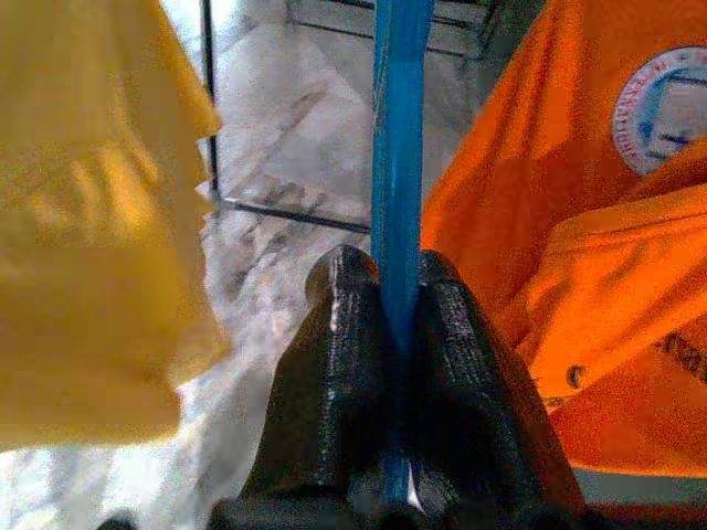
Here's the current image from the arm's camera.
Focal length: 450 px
Question: I want to know how far the spot at pixel (154, 457) is from the camera. Measure in inches. Round it.
Answer: 28 inches.

Question: From where the camera stands, is the spot at pixel (232, 235) or the spot at pixel (396, 432) closer?
Answer: The spot at pixel (396, 432) is nearer.

Question: Depth reading at the spot at pixel (335, 222) (inches)? Round it.
Answer: 38 inches, roughly.

Question: Estimate how far from the lens the spot at pixel (393, 346) is. Measure in inches. Round it.
Answer: Roughly 3 inches.

Question: In this picture, how far from the camera is the spot at pixel (20, 484) (inches)? Round it.
Answer: Estimated at 27 inches.

Question: Is the spot at pixel (340, 222) out past 25 inches from the camera? Return a boolean.
Answer: true

Question: What is the direct line distance between the spot at pixel (335, 222) and the spot at pixel (154, 457) (inches)? Round it.
Answer: Around 21 inches.

Question: Distance of the spot at pixel (232, 235) relative to the spot at pixel (340, 222) (inches)? Round it.
Answer: roughly 9 inches

